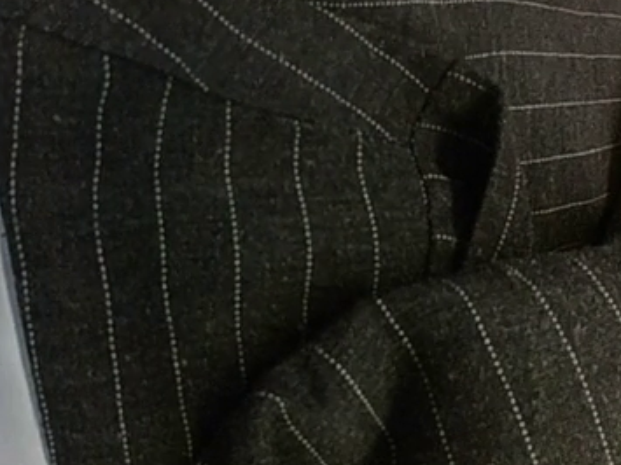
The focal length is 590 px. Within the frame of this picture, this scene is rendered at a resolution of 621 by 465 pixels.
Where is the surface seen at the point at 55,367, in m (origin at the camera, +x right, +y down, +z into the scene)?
(-0.038, 0.020, 0.081)

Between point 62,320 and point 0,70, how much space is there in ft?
0.124

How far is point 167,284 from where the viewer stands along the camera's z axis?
8.7 centimetres

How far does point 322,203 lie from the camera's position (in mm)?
97

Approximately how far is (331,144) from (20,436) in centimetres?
6.9

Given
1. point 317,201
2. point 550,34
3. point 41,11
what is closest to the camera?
point 41,11

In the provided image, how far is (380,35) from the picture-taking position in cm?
10.3

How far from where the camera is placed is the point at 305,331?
3.78 inches

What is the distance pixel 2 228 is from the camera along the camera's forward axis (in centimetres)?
7.7

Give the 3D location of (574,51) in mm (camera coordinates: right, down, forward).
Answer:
(65, -44, 130)

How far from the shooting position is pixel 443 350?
93mm

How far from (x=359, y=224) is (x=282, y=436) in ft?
0.122

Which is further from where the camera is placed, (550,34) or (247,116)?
(550,34)

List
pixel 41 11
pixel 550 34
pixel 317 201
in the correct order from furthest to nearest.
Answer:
pixel 550 34 > pixel 317 201 > pixel 41 11

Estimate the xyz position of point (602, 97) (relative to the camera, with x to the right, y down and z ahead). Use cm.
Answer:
(7.5, -3.4, 13.5)

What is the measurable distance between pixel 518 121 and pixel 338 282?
2.20 inches

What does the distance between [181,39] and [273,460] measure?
6.5 cm

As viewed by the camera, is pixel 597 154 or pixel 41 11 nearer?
pixel 41 11

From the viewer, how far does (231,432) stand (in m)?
0.085

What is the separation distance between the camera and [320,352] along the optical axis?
90 mm

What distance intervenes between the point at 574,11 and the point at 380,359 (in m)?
0.100

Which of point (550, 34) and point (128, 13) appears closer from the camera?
point (128, 13)

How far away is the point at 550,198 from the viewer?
0.415 ft
